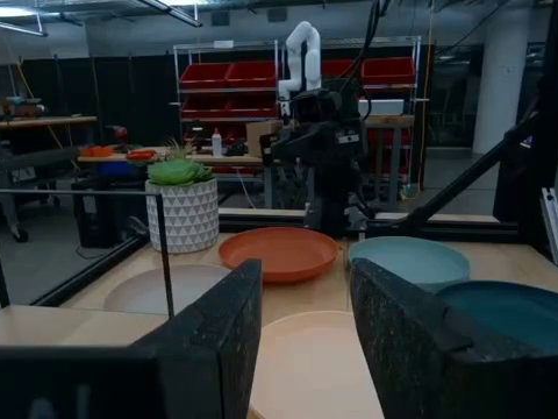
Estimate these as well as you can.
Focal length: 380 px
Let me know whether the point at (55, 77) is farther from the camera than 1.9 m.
Yep
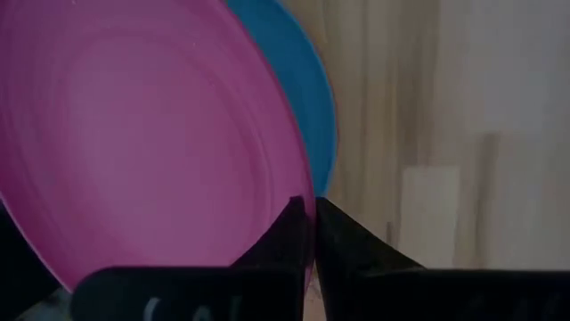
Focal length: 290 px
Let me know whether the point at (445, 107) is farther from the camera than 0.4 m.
Nope
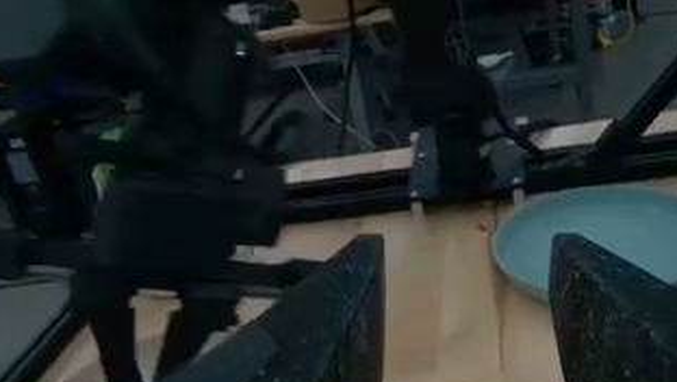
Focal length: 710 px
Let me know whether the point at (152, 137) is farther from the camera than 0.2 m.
Yep
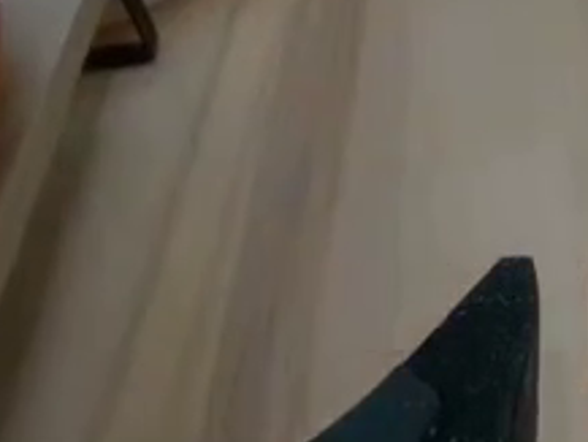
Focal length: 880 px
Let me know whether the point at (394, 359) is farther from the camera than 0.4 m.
Nope
